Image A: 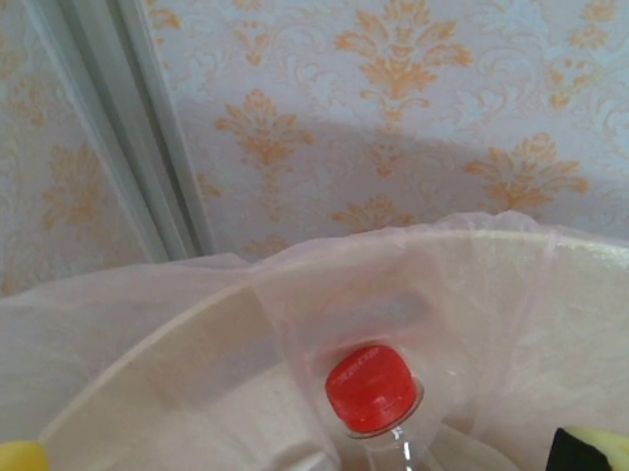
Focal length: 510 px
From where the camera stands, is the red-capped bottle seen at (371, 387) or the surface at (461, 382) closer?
red-capped bottle seen at (371, 387)
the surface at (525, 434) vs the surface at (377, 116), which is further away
surface at (377, 116)
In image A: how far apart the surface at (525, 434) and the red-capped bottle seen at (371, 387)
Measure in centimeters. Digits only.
8.3
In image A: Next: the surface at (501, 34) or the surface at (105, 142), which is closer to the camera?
surface at (501, 34)
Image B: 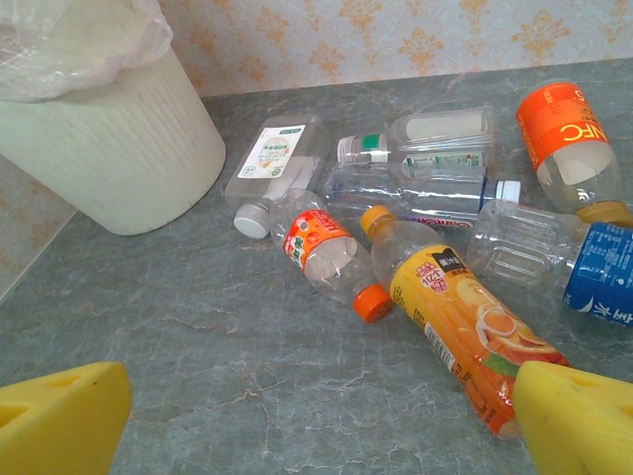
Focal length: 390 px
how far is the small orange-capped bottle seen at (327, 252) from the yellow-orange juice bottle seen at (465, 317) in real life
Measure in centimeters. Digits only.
12.8
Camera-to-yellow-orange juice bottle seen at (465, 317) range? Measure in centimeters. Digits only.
25.6
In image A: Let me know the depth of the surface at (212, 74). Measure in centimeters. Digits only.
27.2
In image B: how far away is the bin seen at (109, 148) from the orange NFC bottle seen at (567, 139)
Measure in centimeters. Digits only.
45.1
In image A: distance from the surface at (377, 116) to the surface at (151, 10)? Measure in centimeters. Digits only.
12.3
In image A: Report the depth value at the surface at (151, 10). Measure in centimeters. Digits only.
25.1
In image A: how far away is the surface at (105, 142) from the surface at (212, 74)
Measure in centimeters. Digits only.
7.3
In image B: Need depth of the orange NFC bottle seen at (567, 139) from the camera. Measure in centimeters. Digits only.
31.9
